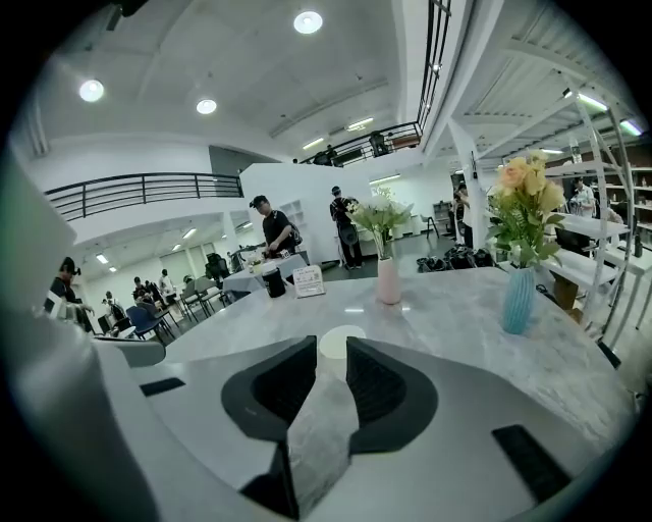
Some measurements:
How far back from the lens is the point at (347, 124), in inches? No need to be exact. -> Approximately 187 in
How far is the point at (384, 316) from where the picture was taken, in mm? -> Approximately 360 mm
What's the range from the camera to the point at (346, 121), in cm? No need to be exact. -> Approximately 457 cm
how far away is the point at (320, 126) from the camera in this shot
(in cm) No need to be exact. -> Approximately 500 cm
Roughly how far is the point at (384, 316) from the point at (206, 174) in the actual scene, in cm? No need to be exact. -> Approximately 547 cm
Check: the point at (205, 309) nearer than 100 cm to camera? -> No
